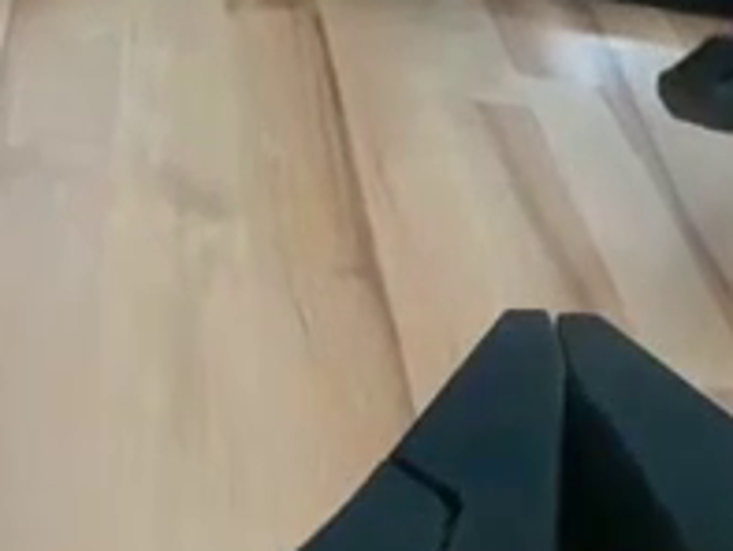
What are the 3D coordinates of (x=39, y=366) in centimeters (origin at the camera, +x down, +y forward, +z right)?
(2.5, 36.1, -9.4)

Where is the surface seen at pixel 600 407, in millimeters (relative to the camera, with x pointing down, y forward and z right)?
(9, 85, 17)

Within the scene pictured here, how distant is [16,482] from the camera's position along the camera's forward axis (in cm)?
32.9

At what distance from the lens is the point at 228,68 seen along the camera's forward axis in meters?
0.51

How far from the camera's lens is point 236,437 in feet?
1.18

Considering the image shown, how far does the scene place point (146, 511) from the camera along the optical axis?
331mm

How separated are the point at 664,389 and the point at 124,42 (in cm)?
45.4

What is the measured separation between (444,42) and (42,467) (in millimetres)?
324

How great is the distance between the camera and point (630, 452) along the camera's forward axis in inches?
3.05

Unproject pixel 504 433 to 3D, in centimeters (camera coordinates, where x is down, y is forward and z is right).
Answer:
(1.0, 8.0, 0.9)

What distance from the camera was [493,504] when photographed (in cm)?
7.0

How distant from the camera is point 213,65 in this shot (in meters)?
0.51

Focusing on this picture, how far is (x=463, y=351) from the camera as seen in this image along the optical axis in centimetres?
41.0

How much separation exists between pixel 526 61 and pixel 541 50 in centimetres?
2.0

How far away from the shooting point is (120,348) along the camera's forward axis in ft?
1.23
